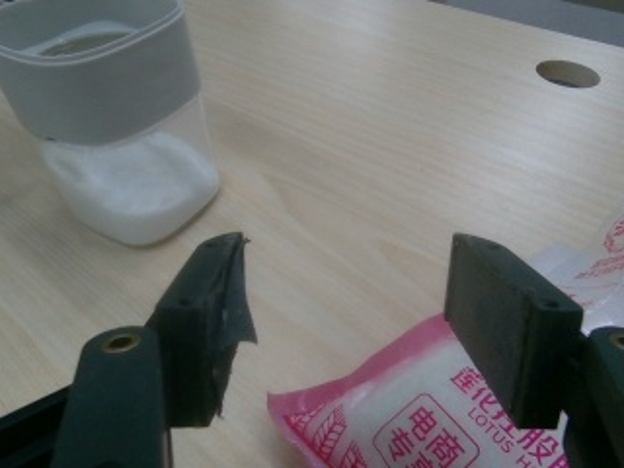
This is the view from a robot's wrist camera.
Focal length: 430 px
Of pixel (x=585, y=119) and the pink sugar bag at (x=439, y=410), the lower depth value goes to the pink sugar bag at (x=439, y=410).
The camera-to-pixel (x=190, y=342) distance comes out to 2.6 inches.
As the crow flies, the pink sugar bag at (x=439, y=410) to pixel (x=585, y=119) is 11.1 inches.
